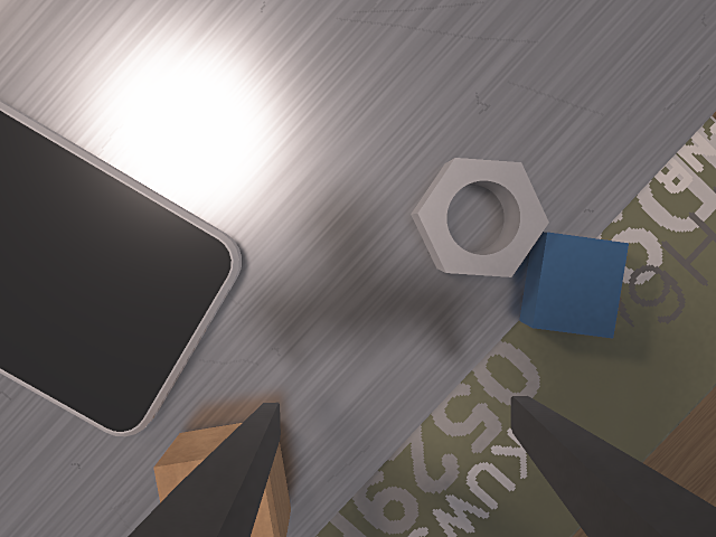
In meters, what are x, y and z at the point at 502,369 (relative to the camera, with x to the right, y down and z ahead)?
(0.045, 0.032, 0.193)

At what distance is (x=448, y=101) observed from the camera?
186 mm

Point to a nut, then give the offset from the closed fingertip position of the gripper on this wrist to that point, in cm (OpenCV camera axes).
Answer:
[514,205], offset (3.5, -5.5, 2.3)

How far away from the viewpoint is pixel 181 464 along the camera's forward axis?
0.16 metres

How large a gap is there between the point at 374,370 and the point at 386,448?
2.5cm

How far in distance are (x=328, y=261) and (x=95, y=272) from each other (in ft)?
0.22

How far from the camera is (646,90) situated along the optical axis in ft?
0.62

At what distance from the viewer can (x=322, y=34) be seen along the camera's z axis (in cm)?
18.4

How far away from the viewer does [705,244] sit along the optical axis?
0.19 metres

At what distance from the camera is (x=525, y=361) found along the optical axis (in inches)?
7.61

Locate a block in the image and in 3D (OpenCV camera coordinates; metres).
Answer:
(574,284), at (0.062, 0.005, 0.178)

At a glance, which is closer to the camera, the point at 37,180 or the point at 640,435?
the point at 37,180

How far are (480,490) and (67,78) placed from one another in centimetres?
17.8

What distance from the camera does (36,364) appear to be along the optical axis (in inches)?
7.08

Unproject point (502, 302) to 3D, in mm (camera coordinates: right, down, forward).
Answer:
(45, 11, 191)

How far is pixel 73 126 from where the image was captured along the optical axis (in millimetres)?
183

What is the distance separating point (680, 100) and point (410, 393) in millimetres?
122
